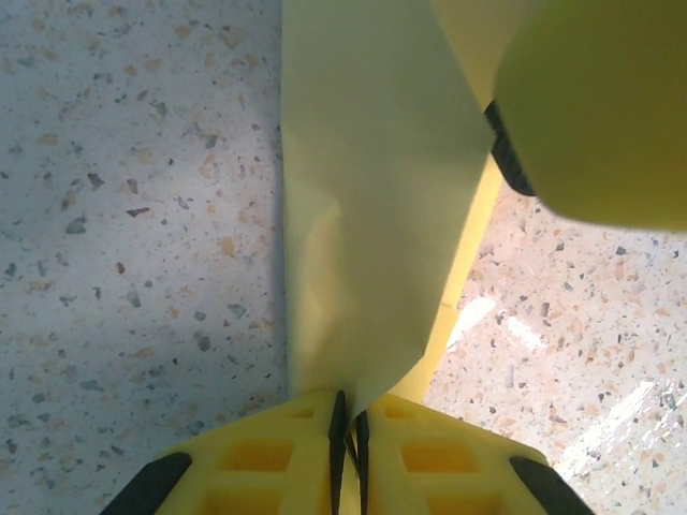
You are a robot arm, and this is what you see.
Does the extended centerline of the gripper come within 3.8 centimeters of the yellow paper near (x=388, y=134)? No.
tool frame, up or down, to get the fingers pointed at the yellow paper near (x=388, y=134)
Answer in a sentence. In the tool frame, the vertical direction toward the yellow paper near (x=388, y=134) is up.
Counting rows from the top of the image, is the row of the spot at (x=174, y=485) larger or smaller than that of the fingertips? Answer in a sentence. The row number is larger for the spot at (x=174, y=485).
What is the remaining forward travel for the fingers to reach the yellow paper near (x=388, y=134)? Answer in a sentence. The yellow paper near (x=388, y=134) lies ahead of the gripper tips, along the gripper axis, by 2.8 centimeters.
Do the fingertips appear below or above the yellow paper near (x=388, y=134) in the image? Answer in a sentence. In the image, the fingertips are below the yellow paper near (x=388, y=134).
